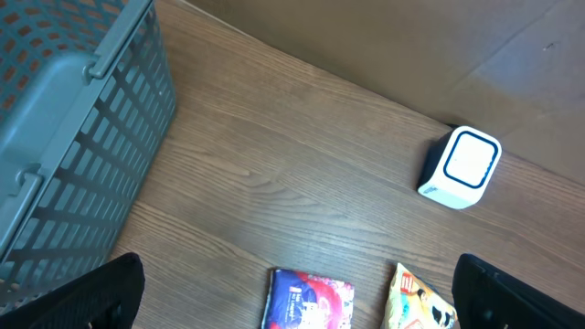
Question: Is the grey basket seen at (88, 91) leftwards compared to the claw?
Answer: Yes

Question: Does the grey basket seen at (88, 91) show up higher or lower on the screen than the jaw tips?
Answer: Higher

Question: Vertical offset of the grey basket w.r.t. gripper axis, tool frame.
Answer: Up 0.018 m

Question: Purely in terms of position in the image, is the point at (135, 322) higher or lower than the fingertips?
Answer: Lower

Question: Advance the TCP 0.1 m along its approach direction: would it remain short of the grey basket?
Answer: Yes

